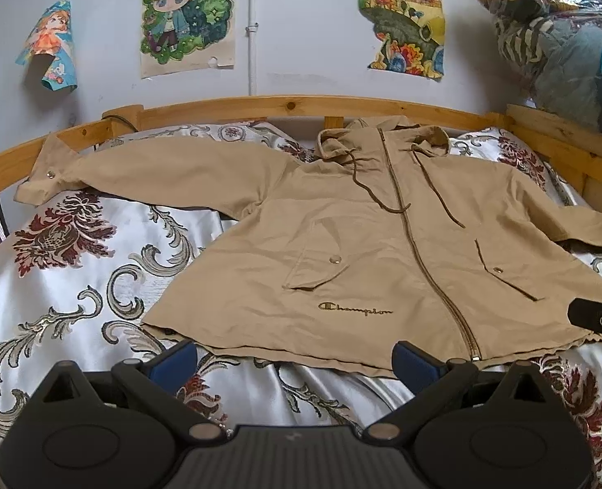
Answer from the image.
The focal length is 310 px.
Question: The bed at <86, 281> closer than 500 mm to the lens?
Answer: yes

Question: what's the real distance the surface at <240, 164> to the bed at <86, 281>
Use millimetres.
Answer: approximately 356 mm

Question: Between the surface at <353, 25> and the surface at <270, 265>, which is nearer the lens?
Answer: the surface at <270, 265>

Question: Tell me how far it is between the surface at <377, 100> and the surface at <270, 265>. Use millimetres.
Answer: approximately 571 mm

